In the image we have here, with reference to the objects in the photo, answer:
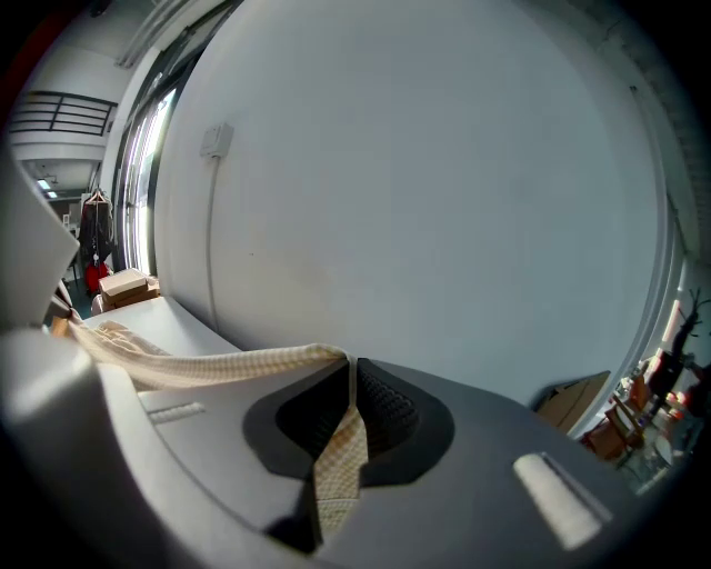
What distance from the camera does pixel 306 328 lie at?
0.34 meters

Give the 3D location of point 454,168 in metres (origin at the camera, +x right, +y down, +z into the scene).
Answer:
(0.172, -0.192, 0.235)

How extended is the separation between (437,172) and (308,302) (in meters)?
0.34

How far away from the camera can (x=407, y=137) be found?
237 mm

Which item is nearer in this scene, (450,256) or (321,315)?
(450,256)

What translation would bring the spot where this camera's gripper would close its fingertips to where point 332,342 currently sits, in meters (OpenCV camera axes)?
(-0.041, 0.081, 0.232)

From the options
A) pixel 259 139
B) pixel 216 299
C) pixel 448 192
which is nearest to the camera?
pixel 448 192

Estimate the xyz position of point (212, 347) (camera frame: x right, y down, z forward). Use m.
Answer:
(-0.331, 0.158, 0.306)

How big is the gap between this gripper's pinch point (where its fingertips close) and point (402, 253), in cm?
21.8

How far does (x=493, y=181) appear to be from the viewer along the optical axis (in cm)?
22.5

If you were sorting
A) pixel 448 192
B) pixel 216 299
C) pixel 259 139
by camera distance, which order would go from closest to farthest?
1. pixel 448 192
2. pixel 259 139
3. pixel 216 299

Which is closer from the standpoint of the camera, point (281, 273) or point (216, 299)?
point (281, 273)

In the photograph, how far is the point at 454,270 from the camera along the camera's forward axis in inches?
10.65

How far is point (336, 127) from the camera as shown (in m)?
0.25

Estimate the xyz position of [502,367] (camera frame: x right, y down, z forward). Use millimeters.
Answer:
(336, 201, 284)

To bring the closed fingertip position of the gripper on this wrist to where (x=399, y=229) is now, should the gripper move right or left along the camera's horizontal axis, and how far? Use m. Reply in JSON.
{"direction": "right", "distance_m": 0.082}

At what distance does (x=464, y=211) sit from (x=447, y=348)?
261 millimetres

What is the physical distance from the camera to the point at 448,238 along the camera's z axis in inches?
10.33

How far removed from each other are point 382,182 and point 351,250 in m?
0.13

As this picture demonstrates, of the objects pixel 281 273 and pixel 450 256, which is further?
pixel 281 273

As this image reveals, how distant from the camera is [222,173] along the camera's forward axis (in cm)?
31.8

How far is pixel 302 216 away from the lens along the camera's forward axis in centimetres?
30.1

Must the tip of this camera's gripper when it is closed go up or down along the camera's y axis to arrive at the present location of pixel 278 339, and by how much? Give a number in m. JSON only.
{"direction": "down", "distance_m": 0.091}

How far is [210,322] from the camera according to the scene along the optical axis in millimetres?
422

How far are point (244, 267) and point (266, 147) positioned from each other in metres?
0.28

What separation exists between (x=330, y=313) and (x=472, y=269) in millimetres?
280

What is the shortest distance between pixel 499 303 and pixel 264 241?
0.49 meters
